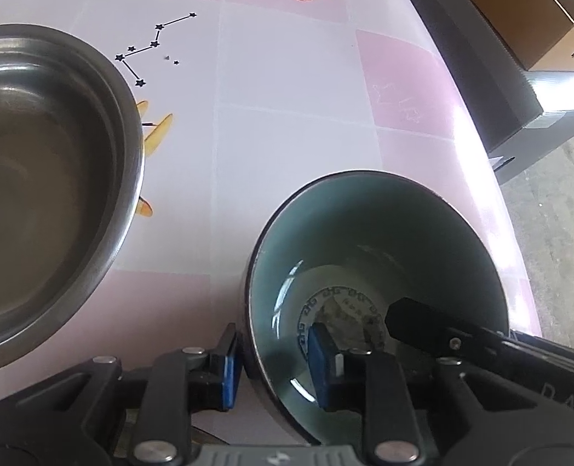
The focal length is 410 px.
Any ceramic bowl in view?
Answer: Yep.
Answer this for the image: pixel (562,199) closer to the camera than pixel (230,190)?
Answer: Nope.
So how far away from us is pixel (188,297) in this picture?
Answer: Approx. 18.2 cm.
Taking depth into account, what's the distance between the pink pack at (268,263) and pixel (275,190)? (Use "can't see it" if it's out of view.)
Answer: can't see it
